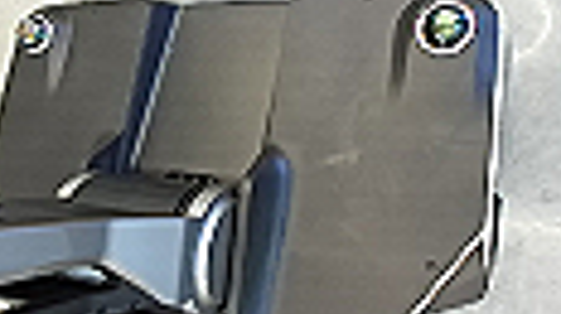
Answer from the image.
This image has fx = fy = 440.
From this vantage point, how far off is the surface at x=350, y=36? ~45.6 centimetres.
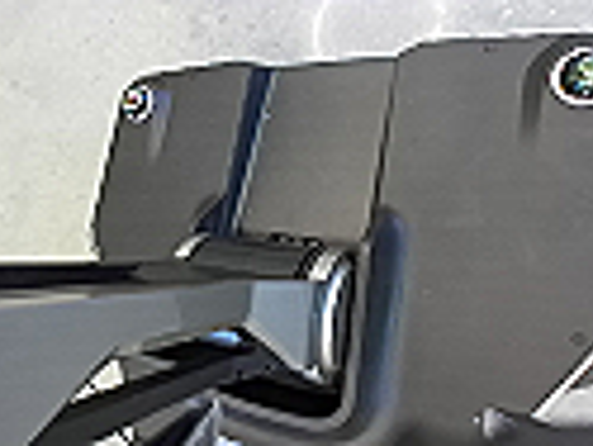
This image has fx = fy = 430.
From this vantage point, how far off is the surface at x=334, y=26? ~80.0 centimetres.
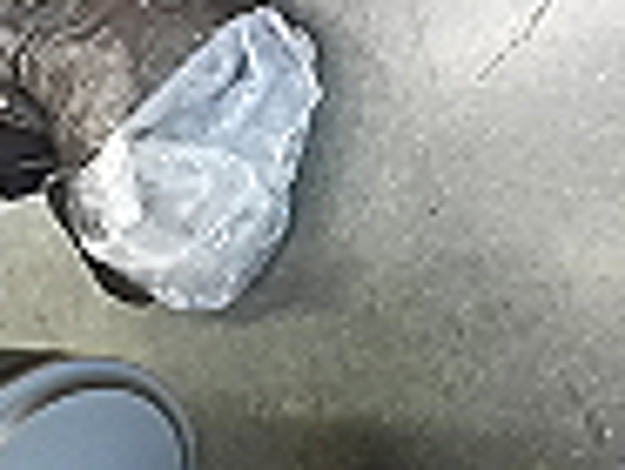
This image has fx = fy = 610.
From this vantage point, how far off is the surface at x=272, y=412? ~60.1 centimetres.
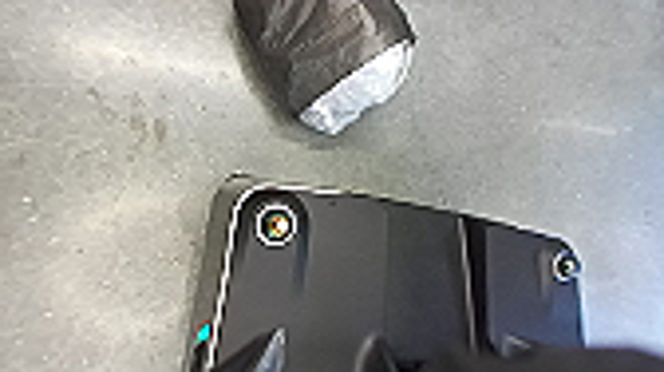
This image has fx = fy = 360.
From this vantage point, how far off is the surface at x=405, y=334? ~55.3 centimetres.
